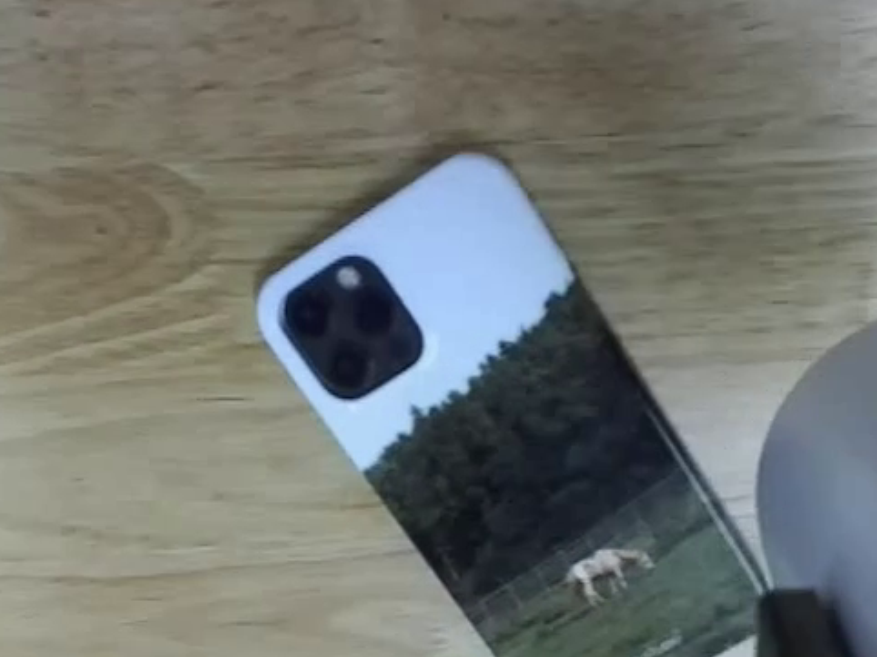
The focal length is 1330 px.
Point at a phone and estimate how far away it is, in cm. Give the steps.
Location: (433, 328)
Endpoints: (403, 527), (636, 371)
Apparent span = sqrt((636 - 403)^2 + (527 - 371)^2) = 280 px
Real span: about 7.4 cm
Distance = focal length * real span / apparent span = 1330 * 7.4 / 280 = 35.1 cm
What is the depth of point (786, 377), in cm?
34.8
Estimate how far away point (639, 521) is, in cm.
35.4
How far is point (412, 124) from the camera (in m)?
0.325
